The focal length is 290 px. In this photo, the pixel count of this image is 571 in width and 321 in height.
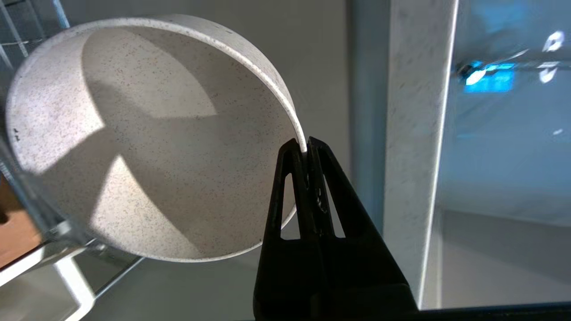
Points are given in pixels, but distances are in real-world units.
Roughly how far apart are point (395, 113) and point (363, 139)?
5.9cm

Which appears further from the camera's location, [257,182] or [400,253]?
[400,253]

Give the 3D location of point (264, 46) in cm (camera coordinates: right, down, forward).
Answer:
(-1.9, -11.2, 27.4)

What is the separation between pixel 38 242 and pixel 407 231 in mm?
319

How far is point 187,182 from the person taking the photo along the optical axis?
185 mm

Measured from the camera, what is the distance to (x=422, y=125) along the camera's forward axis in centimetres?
23.3

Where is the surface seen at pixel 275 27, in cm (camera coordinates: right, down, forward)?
(-0.8, -12.5, 26.3)

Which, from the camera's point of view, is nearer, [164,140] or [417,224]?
[164,140]

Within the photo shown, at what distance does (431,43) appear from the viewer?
207mm

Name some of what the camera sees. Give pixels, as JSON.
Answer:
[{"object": "small cream-white speckled bowl", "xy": [147, 133]}]

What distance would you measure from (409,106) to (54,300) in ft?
1.180

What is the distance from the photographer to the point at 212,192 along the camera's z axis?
0.609 feet

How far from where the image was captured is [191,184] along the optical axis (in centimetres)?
18.6

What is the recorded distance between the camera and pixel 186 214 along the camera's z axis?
0.181 m

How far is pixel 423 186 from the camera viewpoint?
0.836 feet

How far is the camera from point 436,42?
0.672 feet

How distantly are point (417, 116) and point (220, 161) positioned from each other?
0.160 meters
